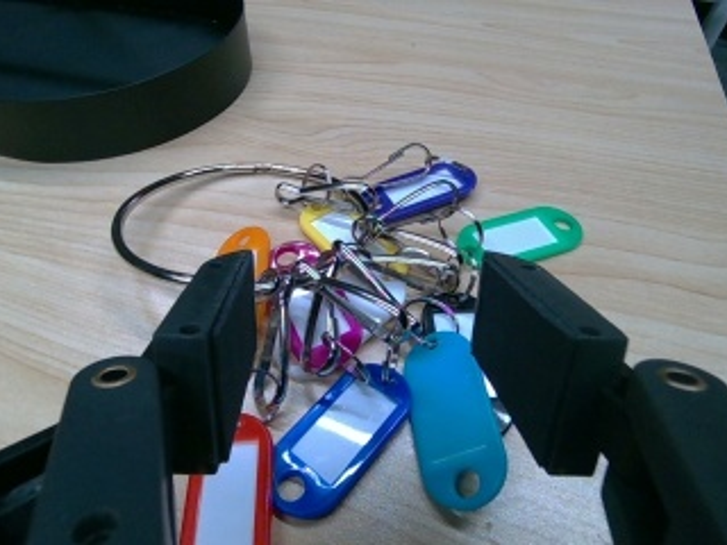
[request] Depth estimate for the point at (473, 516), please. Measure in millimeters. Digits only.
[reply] 121
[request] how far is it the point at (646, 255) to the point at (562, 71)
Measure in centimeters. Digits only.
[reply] 13.2
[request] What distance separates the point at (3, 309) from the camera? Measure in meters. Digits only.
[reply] 0.155
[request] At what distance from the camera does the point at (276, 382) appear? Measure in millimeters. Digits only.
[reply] 135
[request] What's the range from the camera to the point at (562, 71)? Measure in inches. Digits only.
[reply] 10.5
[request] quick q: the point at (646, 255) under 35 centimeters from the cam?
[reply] yes
